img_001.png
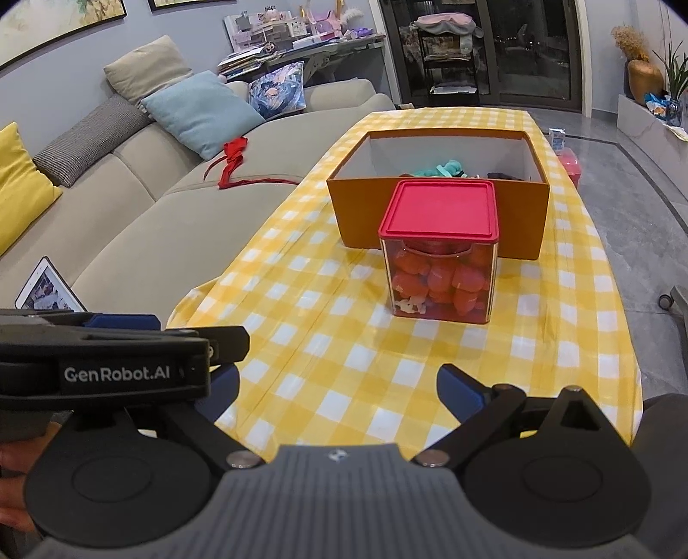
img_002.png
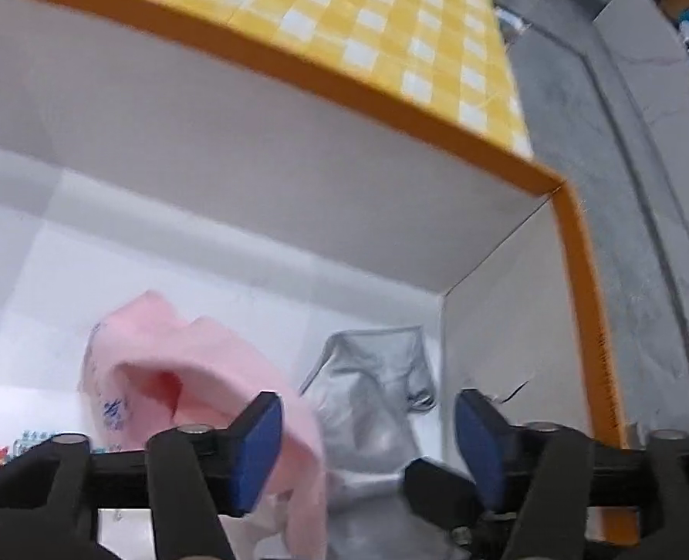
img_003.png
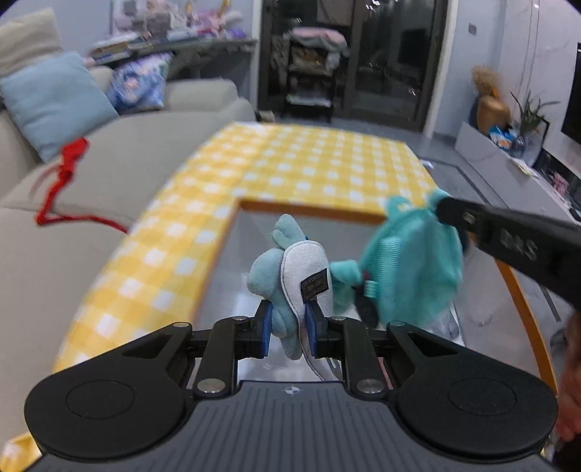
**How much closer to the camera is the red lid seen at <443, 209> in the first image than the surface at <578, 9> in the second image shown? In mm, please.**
1913 millimetres

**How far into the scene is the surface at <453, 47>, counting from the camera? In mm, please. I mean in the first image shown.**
around 1857 millimetres

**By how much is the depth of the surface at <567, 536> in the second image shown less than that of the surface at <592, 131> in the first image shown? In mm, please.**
1497 millimetres

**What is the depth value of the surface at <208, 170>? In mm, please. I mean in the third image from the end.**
around 970 millimetres

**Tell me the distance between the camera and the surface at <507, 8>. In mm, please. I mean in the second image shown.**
around 1824 millimetres

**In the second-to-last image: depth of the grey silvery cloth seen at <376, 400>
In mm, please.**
around 257 millimetres

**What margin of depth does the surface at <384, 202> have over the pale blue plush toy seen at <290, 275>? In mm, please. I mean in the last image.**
around 381 millimetres

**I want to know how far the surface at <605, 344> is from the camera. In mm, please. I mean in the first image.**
around 263 millimetres

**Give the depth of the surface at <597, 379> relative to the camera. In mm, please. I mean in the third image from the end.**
around 241 millimetres

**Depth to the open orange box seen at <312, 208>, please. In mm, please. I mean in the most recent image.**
around 271 millimetres

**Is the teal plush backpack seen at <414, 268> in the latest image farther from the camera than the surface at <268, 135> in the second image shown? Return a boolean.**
false

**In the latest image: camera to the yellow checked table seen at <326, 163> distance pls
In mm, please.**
around 608 millimetres

